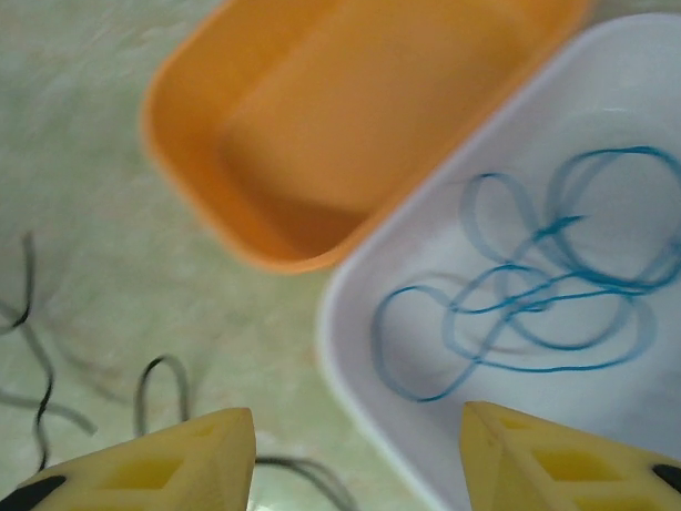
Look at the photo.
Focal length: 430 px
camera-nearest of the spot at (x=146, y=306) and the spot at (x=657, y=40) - The spot at (x=657, y=40)
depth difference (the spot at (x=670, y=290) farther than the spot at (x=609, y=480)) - 17.0 cm
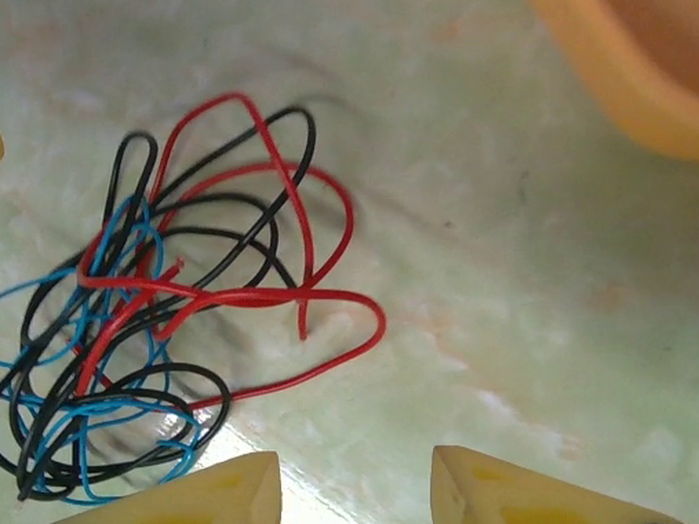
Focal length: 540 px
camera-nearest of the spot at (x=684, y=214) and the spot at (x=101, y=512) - The spot at (x=101, y=512)
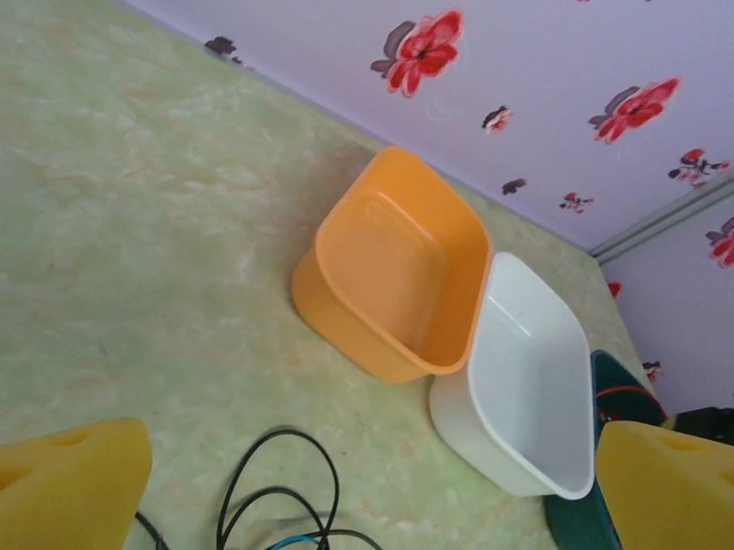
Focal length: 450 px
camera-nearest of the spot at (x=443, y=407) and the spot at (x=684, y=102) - The spot at (x=443, y=407)
